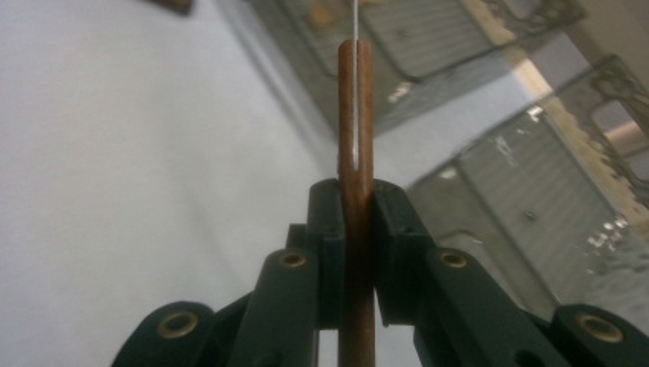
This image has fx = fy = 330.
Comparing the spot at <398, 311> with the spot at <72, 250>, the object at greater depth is the spot at <72, 250>.
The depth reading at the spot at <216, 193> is 18.4 centimetres.
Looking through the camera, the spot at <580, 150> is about 33.7 centimetres away.
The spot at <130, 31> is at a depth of 20.1 centimetres.
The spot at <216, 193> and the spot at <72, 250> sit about 6.9 centimetres from each other.
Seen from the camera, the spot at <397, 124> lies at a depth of 25.3 centimetres.
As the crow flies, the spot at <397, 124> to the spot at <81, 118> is 19.9 centimetres.
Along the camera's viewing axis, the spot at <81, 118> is 17.1 centimetres out.
